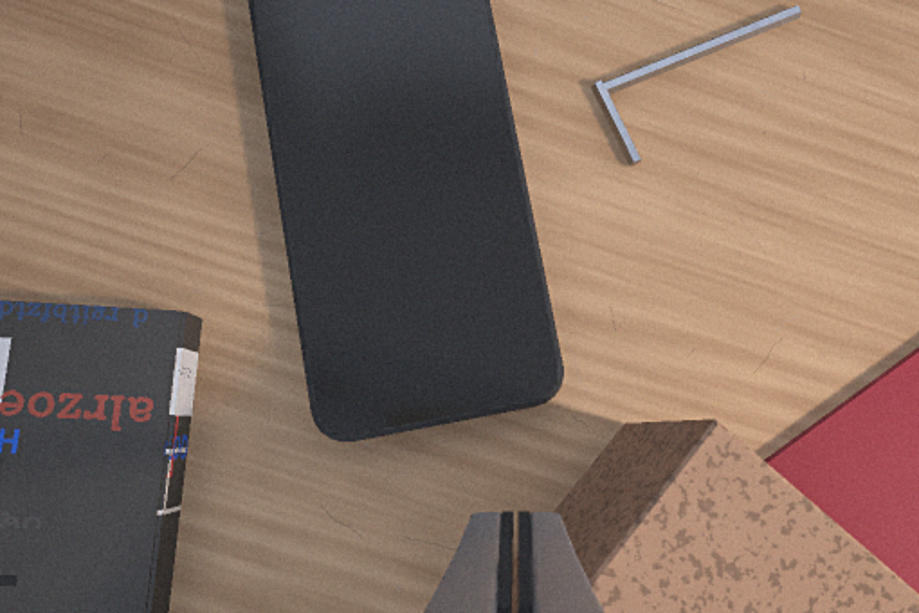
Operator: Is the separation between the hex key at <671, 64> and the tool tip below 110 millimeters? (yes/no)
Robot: no
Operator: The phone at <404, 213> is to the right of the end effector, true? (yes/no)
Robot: no
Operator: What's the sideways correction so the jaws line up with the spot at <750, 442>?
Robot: 7.1 centimeters right
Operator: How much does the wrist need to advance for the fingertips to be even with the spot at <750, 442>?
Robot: 6.9 centimeters
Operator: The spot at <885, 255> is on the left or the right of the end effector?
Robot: right
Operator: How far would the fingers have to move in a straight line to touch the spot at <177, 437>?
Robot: 10.3 centimeters
